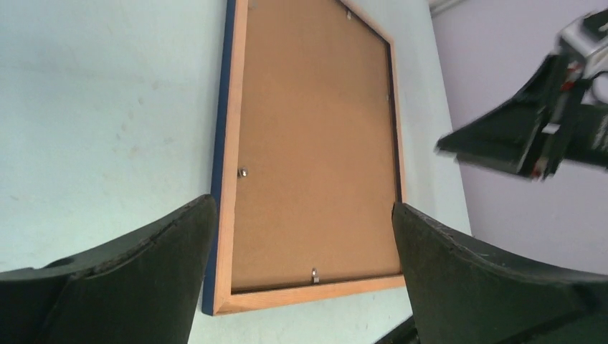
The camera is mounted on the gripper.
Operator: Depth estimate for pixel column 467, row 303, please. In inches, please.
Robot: 3.2 in
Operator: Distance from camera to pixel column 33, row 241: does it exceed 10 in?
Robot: No
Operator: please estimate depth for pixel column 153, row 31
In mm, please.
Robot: 264 mm
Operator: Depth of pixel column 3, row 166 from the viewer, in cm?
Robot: 18.3 cm
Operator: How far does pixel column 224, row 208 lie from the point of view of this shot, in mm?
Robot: 267 mm
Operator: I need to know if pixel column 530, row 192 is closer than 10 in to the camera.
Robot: No
